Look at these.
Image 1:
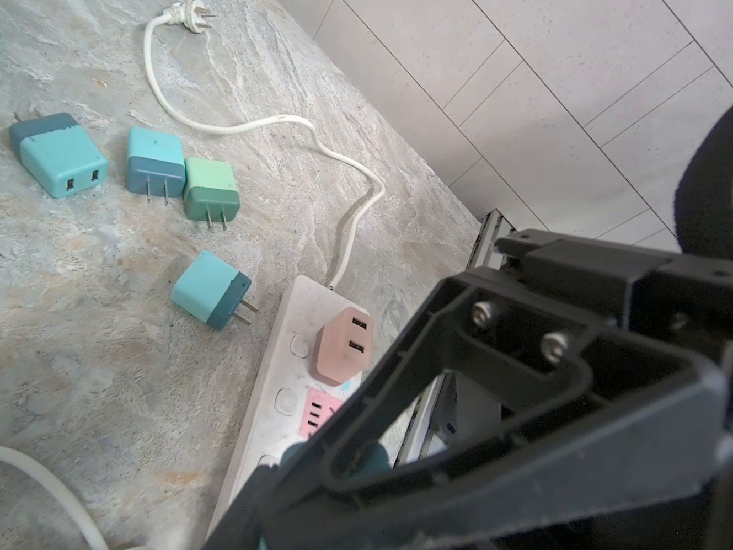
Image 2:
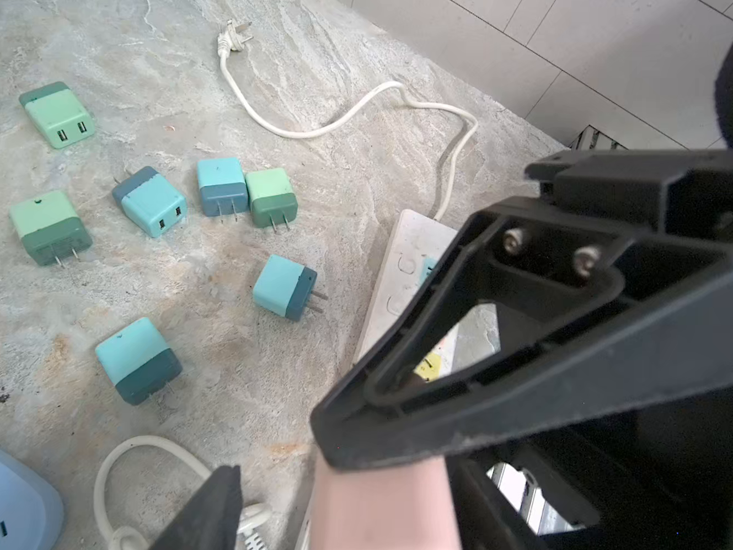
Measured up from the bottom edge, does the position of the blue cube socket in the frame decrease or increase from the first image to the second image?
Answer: Increase
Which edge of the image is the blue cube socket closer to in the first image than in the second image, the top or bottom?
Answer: Bottom
